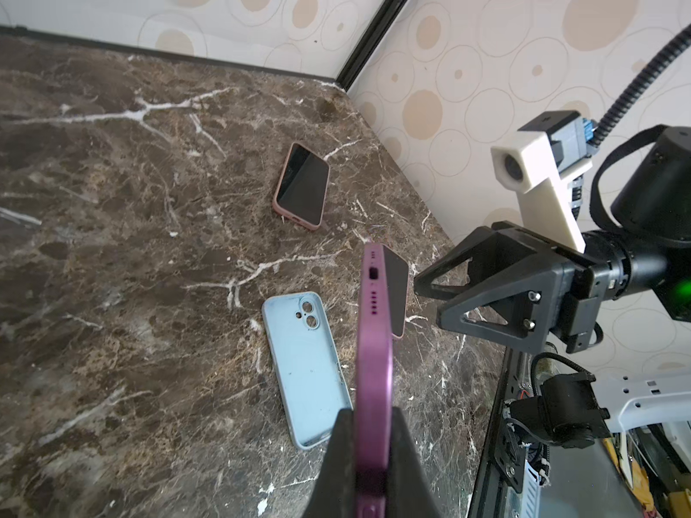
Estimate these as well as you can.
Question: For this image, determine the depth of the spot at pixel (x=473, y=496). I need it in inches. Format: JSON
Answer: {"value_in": 15.0}

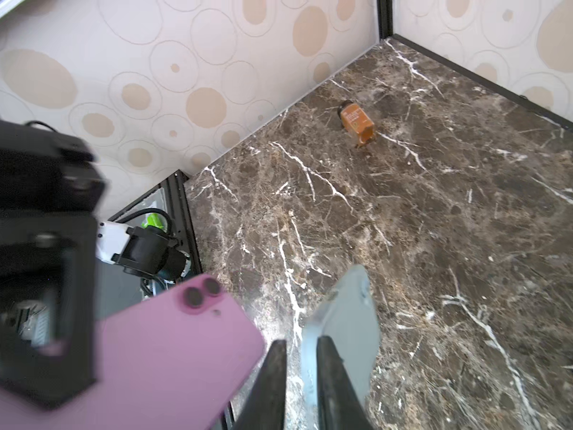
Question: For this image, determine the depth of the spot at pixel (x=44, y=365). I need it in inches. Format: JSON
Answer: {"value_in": 3.8}

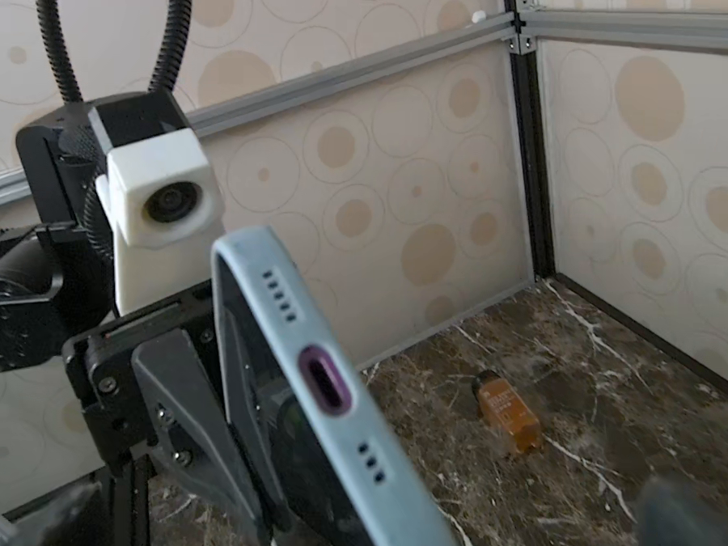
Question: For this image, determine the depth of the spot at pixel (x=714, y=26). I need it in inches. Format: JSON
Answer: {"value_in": 20.5}

